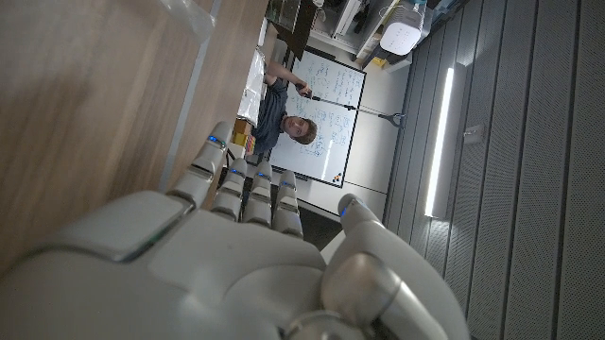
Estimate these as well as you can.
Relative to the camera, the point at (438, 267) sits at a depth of 1790 mm.
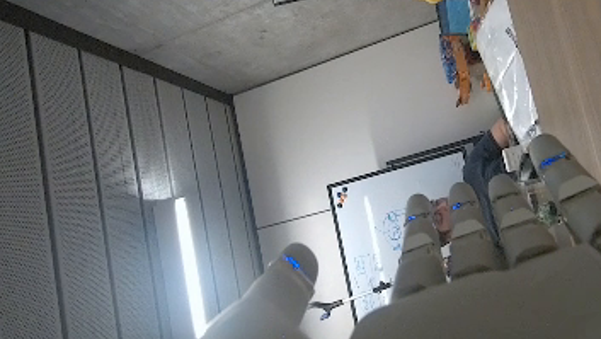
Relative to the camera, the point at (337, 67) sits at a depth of 2506 mm.
